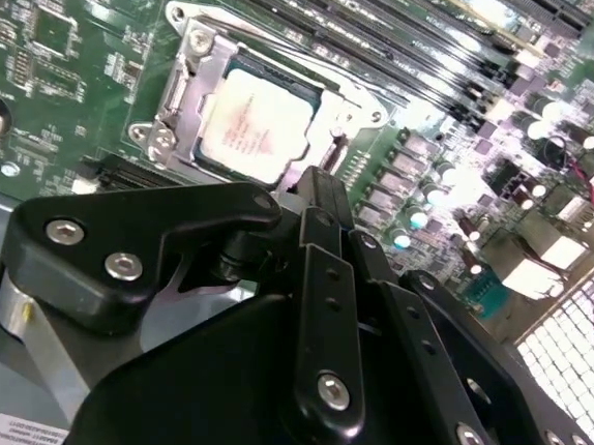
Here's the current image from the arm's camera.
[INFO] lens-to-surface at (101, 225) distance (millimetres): 79
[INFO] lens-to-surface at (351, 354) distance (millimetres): 74
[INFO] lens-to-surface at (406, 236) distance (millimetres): 213
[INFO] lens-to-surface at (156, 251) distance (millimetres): 80
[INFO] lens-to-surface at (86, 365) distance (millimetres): 66
